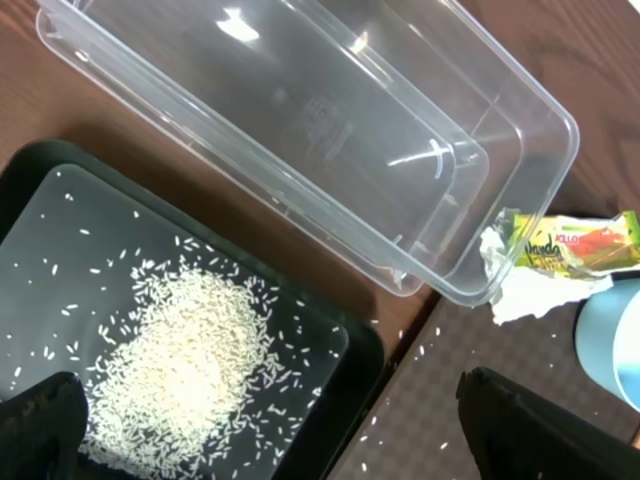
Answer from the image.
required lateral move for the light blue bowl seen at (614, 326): right
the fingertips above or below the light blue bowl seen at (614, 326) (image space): below
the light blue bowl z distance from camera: 35 cm
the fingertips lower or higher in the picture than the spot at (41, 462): higher
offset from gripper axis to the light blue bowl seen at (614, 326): right 28 cm, down 14 cm
